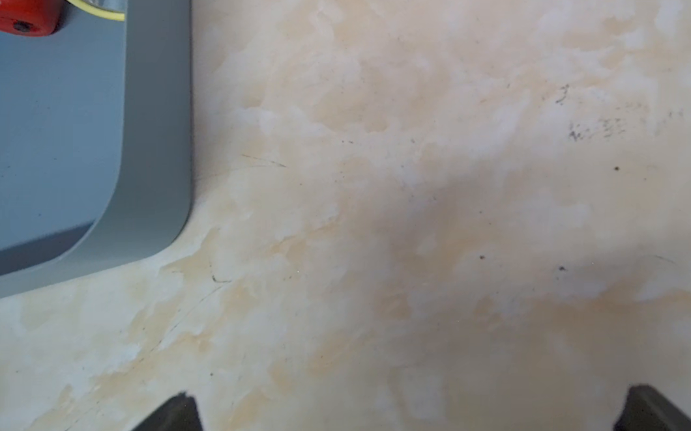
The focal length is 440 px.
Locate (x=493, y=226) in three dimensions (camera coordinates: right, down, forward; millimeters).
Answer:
(51, 3, 143)

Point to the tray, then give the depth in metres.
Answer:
(154, 63), 0.182 metres

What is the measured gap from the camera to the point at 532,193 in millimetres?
140

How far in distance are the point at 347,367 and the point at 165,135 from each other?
107 mm

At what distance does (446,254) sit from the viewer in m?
0.148

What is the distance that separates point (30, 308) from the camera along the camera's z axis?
22.0 cm

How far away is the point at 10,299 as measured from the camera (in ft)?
0.741

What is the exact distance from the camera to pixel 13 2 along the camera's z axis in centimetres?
22.6

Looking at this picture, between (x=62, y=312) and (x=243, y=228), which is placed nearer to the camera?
(x=243, y=228)

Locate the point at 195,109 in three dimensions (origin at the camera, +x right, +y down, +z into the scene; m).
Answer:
(-0.065, -0.045, 0.206)

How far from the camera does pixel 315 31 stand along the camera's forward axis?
0.188m

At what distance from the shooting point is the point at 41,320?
0.216 m

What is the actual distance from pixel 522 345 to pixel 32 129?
24.7 cm

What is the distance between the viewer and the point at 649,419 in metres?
0.082

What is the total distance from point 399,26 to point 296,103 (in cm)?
5.2

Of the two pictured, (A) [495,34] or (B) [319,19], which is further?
(B) [319,19]

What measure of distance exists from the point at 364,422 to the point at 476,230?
0.226 feet

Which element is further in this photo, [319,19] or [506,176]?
[319,19]
